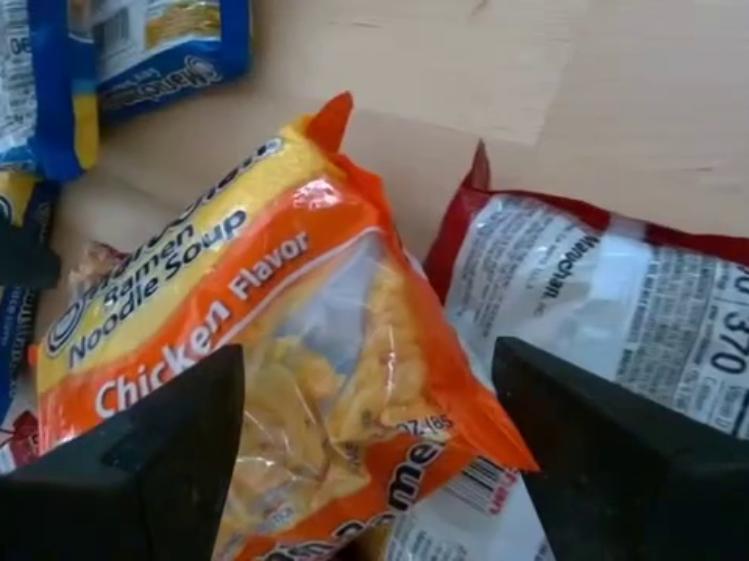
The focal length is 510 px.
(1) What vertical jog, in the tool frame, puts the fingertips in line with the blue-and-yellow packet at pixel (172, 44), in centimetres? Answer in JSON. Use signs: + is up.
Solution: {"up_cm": 7.4}
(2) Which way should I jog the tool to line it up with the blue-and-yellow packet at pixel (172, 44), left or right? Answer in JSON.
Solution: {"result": "left"}
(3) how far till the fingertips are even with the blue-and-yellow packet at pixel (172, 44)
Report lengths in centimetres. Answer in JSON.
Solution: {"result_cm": 12.8}
